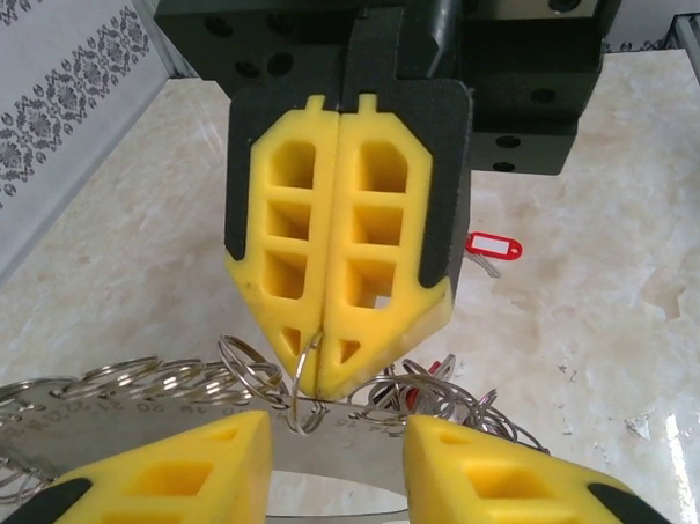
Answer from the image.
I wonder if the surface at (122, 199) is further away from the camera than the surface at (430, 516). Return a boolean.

True

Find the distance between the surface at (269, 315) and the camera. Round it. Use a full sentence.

The camera sees the surface at (269, 315) at a depth of 0.10m.

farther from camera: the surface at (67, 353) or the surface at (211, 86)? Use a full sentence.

Comparing the surface at (211, 86) and the surface at (67, 353), the more distant object is the surface at (211, 86).

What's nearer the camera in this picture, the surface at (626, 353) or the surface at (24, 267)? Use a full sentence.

Comparing how far the surface at (626, 353) and the surface at (24, 267) are from the camera, the nearer is the surface at (626, 353).

